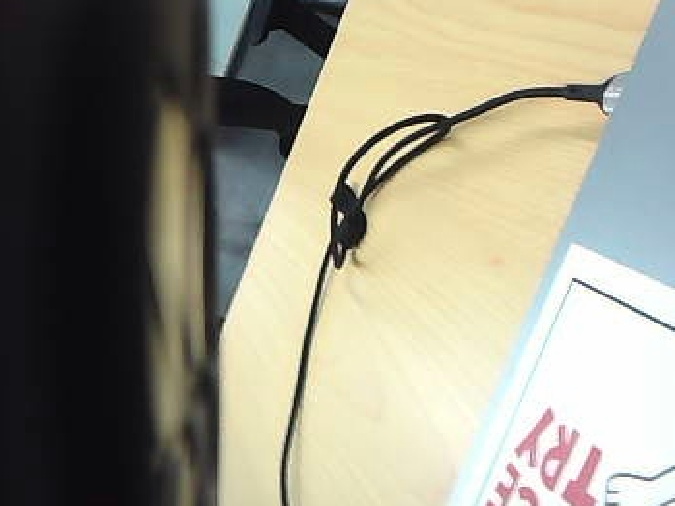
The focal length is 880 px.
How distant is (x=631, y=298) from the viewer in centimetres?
22.7

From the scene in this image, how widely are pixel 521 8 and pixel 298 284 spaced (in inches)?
8.68

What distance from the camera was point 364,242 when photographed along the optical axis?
1.496 feet

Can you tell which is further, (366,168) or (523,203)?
(366,168)

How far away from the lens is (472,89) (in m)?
0.392

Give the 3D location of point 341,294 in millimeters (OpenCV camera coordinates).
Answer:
(2, 22, 462)

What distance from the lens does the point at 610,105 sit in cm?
27.0

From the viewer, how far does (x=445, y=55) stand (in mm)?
430

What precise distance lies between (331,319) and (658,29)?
9.90 inches

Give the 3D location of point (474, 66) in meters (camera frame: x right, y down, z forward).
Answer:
(0.061, -0.083, 0.399)

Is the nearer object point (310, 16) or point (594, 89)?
point (594, 89)

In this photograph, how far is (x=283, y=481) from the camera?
1.488 ft

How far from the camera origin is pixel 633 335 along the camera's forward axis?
223 mm

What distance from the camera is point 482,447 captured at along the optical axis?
266mm

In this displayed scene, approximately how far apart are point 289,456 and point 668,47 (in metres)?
0.293

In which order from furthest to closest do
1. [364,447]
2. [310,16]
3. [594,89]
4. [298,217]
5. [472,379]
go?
[310,16], [298,217], [364,447], [472,379], [594,89]

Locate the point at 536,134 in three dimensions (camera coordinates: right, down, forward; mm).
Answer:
(73, -44, 333)

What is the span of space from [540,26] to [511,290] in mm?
111

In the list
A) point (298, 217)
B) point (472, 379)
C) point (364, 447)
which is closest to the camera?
point (472, 379)

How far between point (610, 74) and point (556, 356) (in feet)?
0.354

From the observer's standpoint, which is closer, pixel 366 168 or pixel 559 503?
pixel 559 503

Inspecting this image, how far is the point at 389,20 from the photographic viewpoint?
0.521 meters

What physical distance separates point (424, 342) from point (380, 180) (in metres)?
0.118
